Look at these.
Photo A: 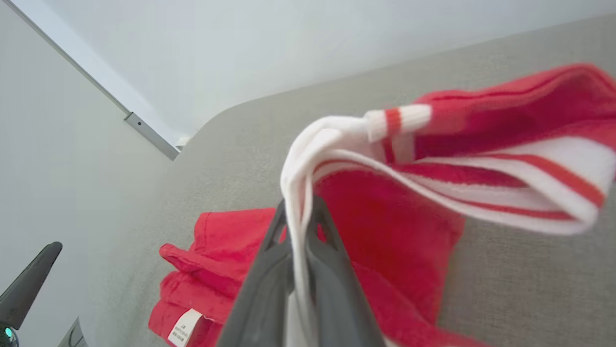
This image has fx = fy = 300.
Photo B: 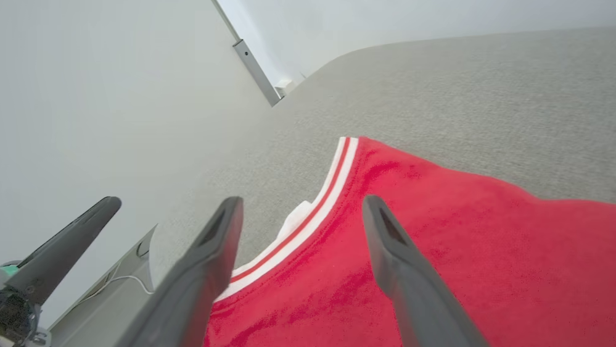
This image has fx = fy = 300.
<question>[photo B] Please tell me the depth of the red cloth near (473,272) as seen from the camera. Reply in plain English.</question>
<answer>The depth is 0.153m.</answer>
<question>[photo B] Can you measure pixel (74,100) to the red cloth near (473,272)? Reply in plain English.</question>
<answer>About 1.037m apart.</answer>
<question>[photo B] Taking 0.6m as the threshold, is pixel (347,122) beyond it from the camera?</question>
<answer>no</answer>
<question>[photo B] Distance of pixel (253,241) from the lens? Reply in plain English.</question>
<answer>Approximately 0.281m.</answer>
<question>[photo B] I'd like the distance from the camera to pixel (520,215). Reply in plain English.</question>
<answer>About 0.157m from the camera.</answer>
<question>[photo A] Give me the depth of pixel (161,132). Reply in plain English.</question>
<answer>Maybe 1.176m.</answer>
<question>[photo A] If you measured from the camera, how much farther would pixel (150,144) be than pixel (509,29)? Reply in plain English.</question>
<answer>Roughly 0.715m farther from the camera.</answer>
